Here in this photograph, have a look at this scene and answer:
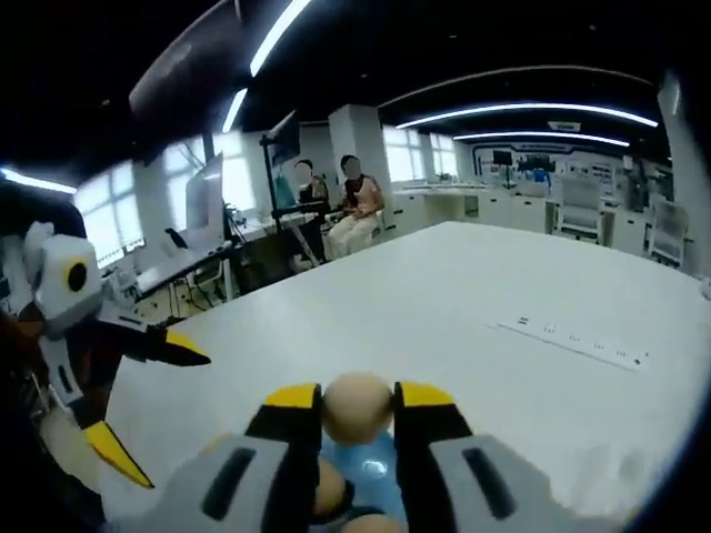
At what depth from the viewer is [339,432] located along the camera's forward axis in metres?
0.090

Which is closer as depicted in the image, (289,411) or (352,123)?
(289,411)

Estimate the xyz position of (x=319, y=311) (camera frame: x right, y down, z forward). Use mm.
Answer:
(-66, 61, 386)

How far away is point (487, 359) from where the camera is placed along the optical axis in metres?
0.221

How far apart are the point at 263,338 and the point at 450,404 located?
12.35 inches

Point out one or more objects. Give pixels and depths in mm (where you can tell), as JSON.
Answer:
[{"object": "blue tray", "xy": [374, 463], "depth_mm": 126}, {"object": "long white power strip", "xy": [578, 332]}]

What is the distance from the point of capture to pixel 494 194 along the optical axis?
2026 millimetres

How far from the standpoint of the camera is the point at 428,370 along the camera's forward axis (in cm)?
22.8

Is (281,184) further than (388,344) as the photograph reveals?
Yes

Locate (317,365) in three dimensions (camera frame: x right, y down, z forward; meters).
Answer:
(-0.049, 0.109, 0.262)

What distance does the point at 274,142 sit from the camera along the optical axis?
1502 mm

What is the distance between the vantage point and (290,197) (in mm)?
1591

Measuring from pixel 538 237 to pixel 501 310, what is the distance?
509 millimetres

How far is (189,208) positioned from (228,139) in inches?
151.58

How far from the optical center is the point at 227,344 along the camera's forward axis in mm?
317

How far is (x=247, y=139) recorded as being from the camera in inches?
135.62

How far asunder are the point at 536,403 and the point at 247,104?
430.2 cm

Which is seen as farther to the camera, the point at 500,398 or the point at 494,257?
the point at 494,257
